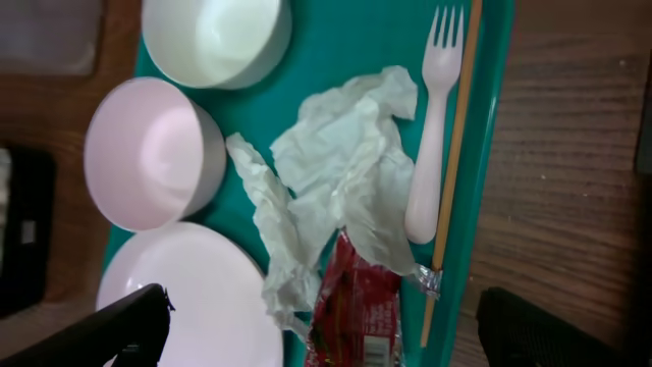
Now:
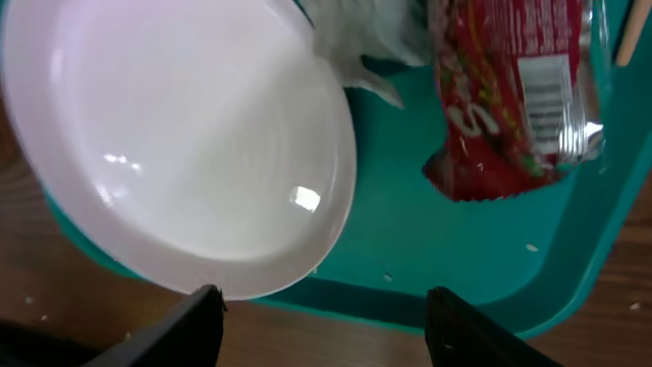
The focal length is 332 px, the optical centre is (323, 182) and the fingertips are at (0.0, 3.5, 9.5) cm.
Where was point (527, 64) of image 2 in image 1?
[368, 339]
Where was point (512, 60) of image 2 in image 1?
[361, 336]
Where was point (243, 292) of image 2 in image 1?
out of view
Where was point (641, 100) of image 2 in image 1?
out of view
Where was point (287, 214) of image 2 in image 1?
out of view
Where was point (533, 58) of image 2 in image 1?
[372, 336]
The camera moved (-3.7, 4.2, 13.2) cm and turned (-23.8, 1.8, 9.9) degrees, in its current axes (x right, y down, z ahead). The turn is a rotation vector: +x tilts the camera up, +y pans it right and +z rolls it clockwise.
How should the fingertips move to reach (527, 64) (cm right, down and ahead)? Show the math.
Match in image 1: (368, 339)
Lens distortion: small
Corrected for the turn = (368, 339) rotated by (23.8, -1.8, -9.9) degrees = (366, 183)
Parallax in x = 366 - 527 = -161 px
Pixels from centre = 366 - 323 = 43 px
Depth = (focal length × move right - pixels from centre × move ahead) / parallax = (332 × (-3.7) - 43 × 13.2) / (-161) = (-1228.4 - 567.6) / (-161) = -1796 / (-161) = 11.2 cm
Right of the camera = (x - centre x) × depth / focal length = (527 - 323) × 11.2 / 332 = 6.9 cm
Down from the camera = (y - centre y) × depth / focal length = (64 - 182) × 11.2 / 332 = -4.0 cm
Offset = (right, down, depth) - fingertips = (6.9, -4.0, 11.2) - (0.0, 3.5, 9.5) = (6.9, -7.5, 1.7) cm
Would the fingertips close on that exact spot? no
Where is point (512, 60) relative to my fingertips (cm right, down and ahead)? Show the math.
Match in image 1: (361, 336)
Lens distortion: small
Corrected for the turn = (361, 336) rotated by (23.8, -1.8, -9.9) degrees = (360, 182)
Parallax in x = 360 - 512 = -152 px
Pixels from centre = 360 - 323 = 37 px
Depth = (focal length × move right - pixels from centre × move ahead) / parallax = (332 × (-3.7) - 37 × 13.2) / (-152) = (-1228.4 - 488.4) / (-152) = -1716.8 / (-152) = 11.3 cm
Right of the camera = (x - centre x) × depth / focal length = (512 - 323) × 11.3 / 332 = 6.4 cm
Down from the camera = (y - centre y) × depth / focal length = (60 - 182) × 11.3 / 332 = -4.2 cm
Offset = (right, down, depth) - fingertips = (6.4, -4.2, 11.3) - (0.0, 3.5, 9.5) = (6.4, -7.7, 1.8) cm
Would the fingertips close on that exact spot? no
